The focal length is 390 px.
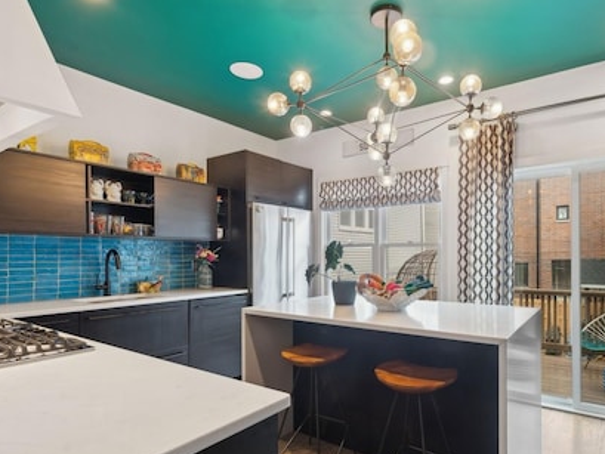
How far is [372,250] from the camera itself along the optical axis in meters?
4.25

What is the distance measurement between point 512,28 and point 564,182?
1.38m

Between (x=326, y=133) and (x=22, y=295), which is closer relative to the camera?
(x=22, y=295)

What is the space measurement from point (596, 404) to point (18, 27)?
4.05 metres

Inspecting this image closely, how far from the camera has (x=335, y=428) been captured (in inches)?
97.4

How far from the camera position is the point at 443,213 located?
3599 mm

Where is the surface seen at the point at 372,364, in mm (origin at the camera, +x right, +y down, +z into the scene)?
(438, 846, 2287)

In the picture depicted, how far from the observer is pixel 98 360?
1.33 metres

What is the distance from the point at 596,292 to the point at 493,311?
5.08 feet

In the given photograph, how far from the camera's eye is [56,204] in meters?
3.19

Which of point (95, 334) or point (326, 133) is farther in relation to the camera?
point (326, 133)

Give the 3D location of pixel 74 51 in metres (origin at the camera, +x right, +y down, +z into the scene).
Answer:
(-1.60, -1.26, 3.24)

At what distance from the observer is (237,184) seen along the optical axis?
417 centimetres

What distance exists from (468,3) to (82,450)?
2.68 meters

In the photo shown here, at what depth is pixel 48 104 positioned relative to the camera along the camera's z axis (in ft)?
4.40

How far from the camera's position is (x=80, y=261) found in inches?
141

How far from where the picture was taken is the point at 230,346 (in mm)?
3776

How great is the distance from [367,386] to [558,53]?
2757 millimetres

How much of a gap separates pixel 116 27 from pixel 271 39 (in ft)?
3.26

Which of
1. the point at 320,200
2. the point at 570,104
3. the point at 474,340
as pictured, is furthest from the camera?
the point at 320,200

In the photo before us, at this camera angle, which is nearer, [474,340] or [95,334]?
[474,340]

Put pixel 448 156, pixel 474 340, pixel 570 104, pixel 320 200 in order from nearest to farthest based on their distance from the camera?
1. pixel 474 340
2. pixel 570 104
3. pixel 448 156
4. pixel 320 200

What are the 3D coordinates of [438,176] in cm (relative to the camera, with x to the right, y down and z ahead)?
(132, -47, 360)
